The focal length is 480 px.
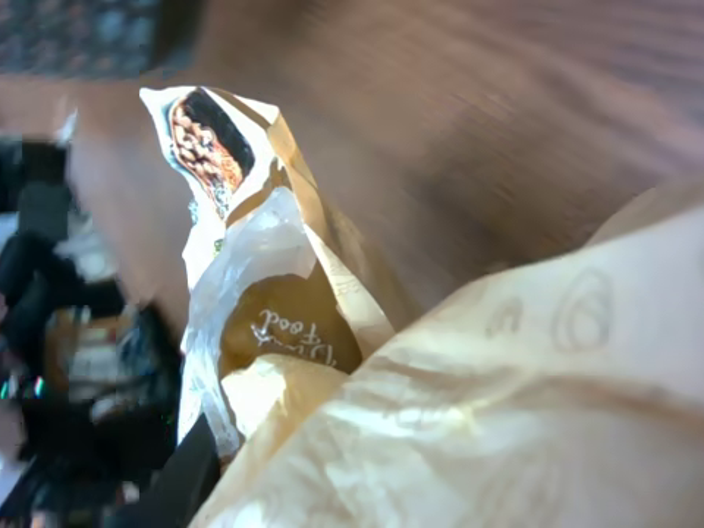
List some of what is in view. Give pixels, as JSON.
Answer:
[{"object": "snack bag", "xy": [283, 323]}]

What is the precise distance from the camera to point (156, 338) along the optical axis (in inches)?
19.03

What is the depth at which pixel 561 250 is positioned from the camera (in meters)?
0.197

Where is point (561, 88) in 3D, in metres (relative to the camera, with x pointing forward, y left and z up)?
(0.192, -0.083, 0.070)

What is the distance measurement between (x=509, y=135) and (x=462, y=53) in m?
0.047

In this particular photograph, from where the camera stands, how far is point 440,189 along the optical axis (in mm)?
237

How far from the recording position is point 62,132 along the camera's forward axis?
808mm

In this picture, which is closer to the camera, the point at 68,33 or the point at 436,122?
the point at 436,122

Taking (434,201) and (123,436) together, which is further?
(123,436)

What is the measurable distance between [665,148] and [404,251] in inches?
4.87

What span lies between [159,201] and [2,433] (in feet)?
0.891

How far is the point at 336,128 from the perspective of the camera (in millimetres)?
288

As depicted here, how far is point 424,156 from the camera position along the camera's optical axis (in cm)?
24.3

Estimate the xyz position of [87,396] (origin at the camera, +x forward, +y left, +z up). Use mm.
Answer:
(384, 222, -112)

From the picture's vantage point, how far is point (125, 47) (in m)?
0.386

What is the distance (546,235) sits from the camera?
201 mm

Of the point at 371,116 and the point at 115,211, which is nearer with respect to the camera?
the point at 371,116

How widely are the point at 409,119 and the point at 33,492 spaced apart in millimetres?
368
